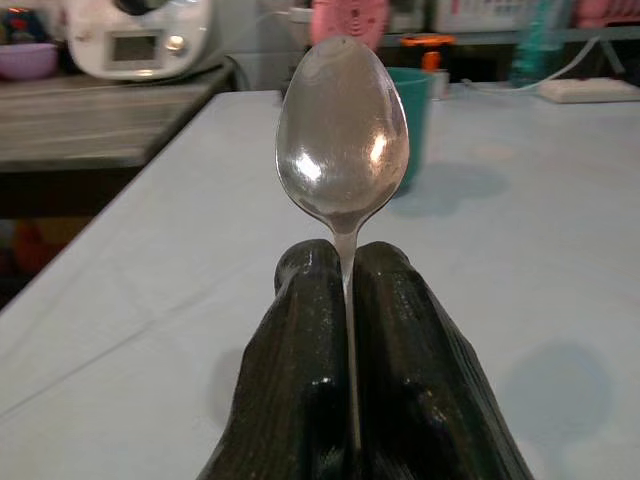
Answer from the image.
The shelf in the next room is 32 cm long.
Query: Estimate the camera's range to the spoon near column 341, row 136. I need it in centimeters. No need to be exact. Leave out the unit.
Result: 12
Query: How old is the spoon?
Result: Can't tell from the photo.
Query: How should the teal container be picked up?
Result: Grip it gently by its sides and keep it upright in case there is something inside.
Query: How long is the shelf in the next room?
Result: 32 cm.
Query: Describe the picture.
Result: A gripper with two dark fingers holds a shiny metal spoon upright above a white table, with a teal container and other household items blurred in the background.
